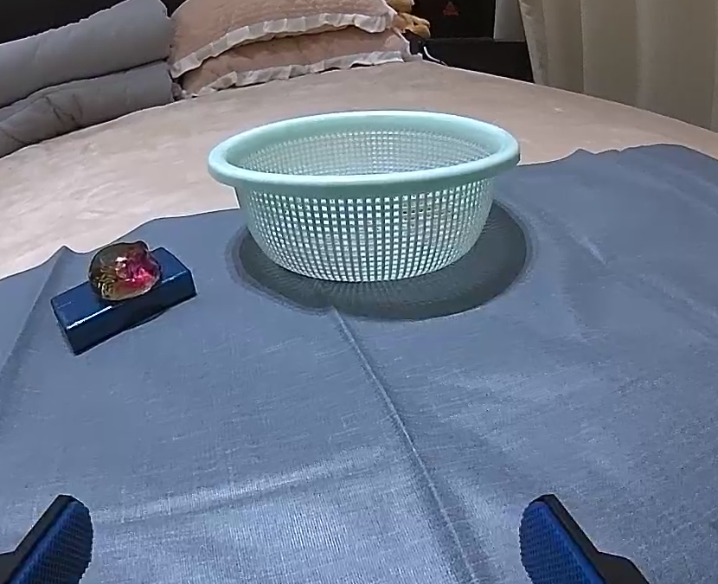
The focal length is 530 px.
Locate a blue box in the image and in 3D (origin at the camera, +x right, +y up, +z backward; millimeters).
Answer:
[127,311], at (-143, -10, -308)

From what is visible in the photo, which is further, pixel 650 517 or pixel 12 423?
pixel 12 423

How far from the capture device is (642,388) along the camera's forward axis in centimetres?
23.0

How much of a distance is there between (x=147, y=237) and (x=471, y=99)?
25.38 inches

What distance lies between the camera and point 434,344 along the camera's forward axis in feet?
0.90

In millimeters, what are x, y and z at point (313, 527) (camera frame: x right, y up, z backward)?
(-15, -85, -180)

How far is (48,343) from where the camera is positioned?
29.9 centimetres

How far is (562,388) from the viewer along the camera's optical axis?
23.7 cm

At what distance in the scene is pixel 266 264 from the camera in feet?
1.18

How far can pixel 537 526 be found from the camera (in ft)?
0.33

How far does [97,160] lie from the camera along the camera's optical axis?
0.77 metres

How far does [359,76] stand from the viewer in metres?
1.24

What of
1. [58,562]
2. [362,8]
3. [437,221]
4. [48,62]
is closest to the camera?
[58,562]

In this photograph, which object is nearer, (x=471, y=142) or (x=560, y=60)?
(x=471, y=142)

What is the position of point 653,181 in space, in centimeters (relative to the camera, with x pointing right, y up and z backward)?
(29.0, 11.5, -46.1)

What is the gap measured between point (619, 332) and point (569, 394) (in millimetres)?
66

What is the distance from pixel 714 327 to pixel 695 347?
3.0 centimetres

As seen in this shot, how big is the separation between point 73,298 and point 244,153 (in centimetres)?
16.3

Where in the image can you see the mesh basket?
(363, 195)
